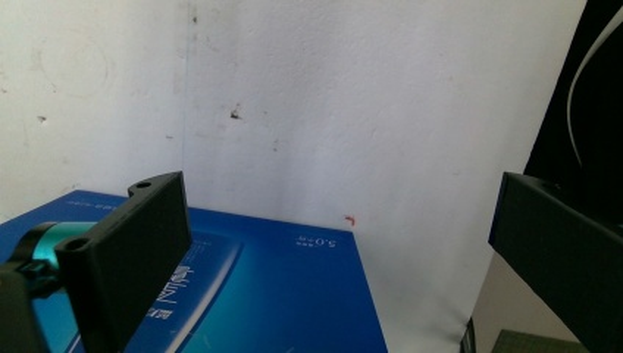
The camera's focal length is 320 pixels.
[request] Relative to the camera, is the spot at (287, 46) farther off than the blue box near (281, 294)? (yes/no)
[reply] Yes.
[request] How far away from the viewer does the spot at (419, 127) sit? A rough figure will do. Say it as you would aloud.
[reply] Twenty-seven centimetres.
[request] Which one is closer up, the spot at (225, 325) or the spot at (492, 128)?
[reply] The spot at (225, 325).
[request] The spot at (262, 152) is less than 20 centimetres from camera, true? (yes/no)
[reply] No.
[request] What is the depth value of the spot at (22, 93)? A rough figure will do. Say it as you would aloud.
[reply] Twenty-five centimetres.
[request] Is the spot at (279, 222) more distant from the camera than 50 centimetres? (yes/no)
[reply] No.
